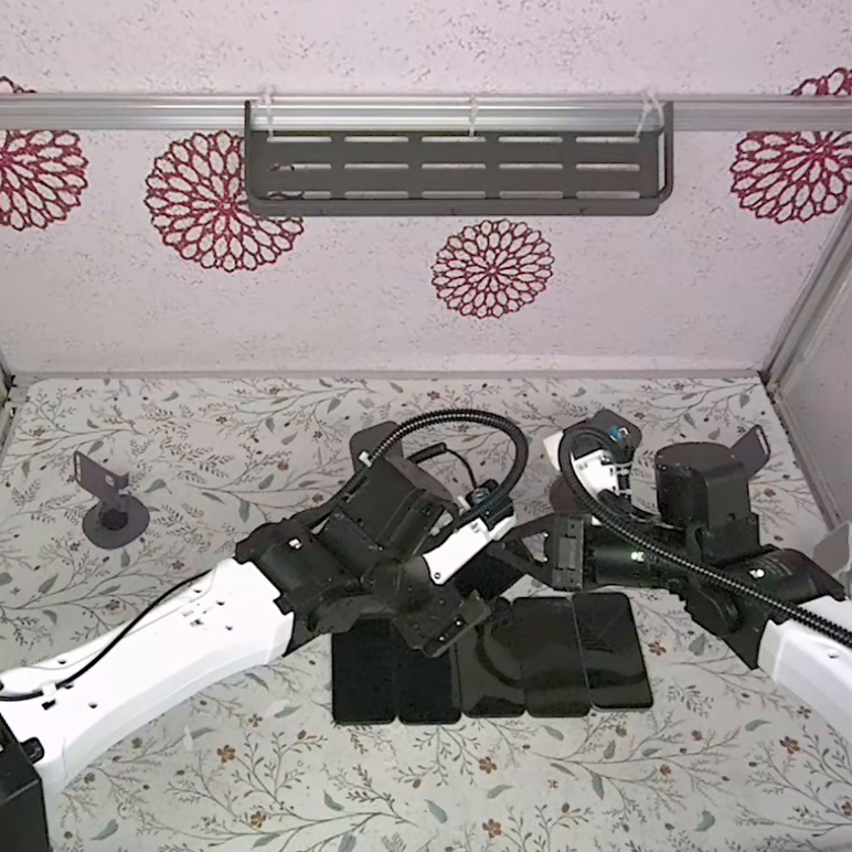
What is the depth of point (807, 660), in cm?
53.4
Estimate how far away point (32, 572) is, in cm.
102.7
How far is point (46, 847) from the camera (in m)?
0.467
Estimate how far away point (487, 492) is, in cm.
66.6
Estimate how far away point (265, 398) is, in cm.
122.0
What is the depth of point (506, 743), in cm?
88.8
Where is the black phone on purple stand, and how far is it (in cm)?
(364, 677), 92.5 cm
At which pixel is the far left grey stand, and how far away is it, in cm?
(118, 519), 106.4 cm
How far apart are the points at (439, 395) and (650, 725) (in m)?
0.542
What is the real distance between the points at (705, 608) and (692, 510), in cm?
7.8
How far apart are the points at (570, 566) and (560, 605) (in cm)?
32.4
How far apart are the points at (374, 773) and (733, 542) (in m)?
0.450
